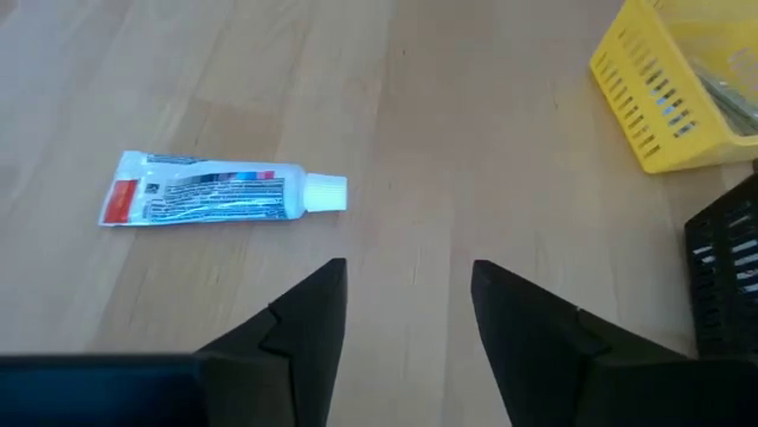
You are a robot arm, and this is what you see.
If the robot pushed the white cap located at (x=325, y=193) sideways toward the small white tube located at (x=169, y=189), would it push to the right or left, as seen by the camera?
left
If the arms must not cross, with one working from the image's left and the other from its right, which object goes to the right arm, the small white tube located at (x=169, y=189) or the white cap located at (x=325, y=193)?
the white cap
